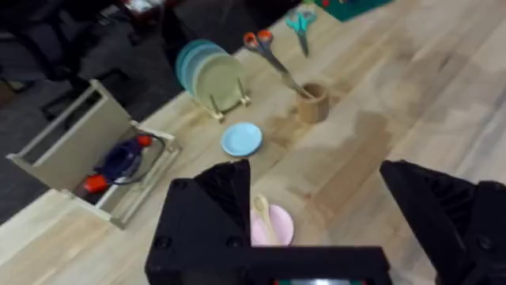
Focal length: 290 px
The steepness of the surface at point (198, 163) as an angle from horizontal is 0°.
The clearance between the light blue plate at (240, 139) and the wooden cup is 77 mm.
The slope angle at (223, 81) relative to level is 76°.
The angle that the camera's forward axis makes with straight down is 40°.
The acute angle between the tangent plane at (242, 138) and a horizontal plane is 4°.
